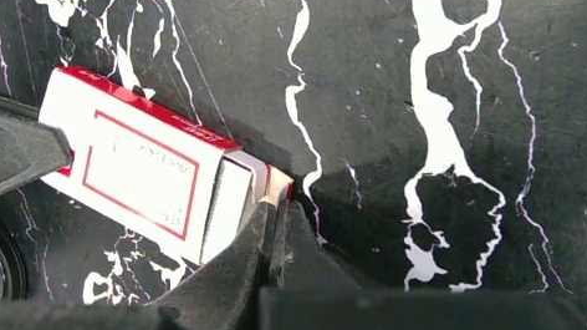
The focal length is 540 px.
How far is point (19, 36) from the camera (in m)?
0.20
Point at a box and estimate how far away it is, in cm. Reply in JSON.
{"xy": [144, 174], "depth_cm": 16.2}
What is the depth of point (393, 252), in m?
0.14
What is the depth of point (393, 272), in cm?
14.1
